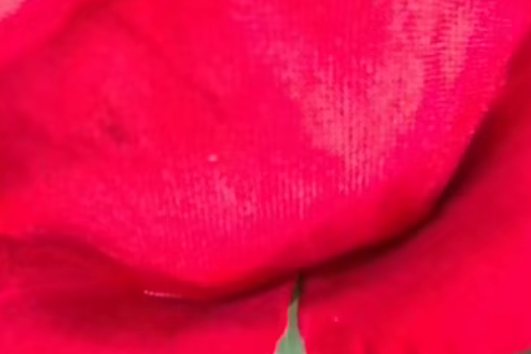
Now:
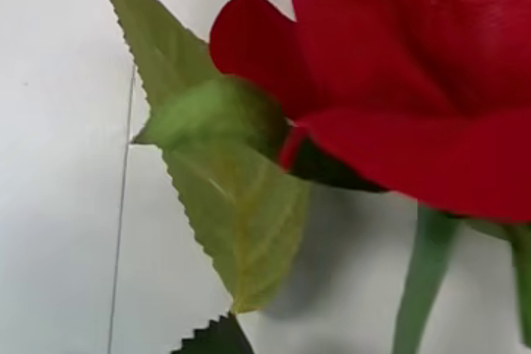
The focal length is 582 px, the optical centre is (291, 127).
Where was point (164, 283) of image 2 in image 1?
out of view
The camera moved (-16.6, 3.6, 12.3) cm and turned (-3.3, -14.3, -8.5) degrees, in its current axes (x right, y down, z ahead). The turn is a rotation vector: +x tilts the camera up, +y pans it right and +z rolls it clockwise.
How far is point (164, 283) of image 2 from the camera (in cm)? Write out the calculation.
In image 1: out of view, so can't triangulate
Estimated depth ≈ 13.9 cm
